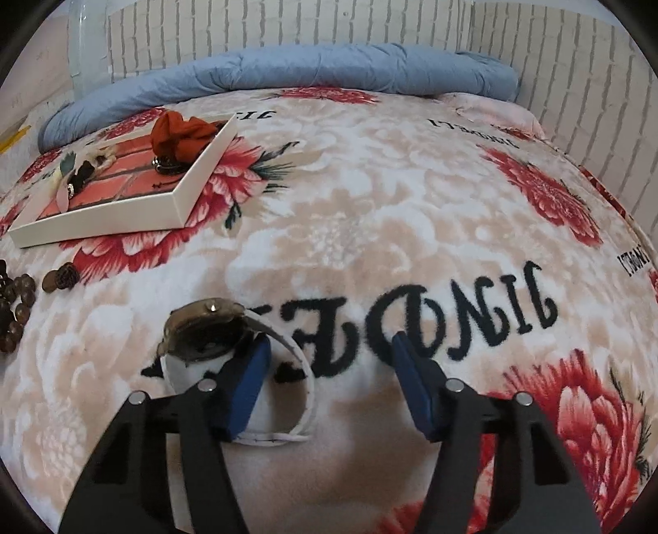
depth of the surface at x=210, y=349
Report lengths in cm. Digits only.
10.7
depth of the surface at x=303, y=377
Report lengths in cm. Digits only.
11.2
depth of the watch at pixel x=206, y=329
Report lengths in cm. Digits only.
9.7
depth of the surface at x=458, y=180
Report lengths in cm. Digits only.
25.0
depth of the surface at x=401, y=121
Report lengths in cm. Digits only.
39.5
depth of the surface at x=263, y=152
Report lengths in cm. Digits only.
27.9
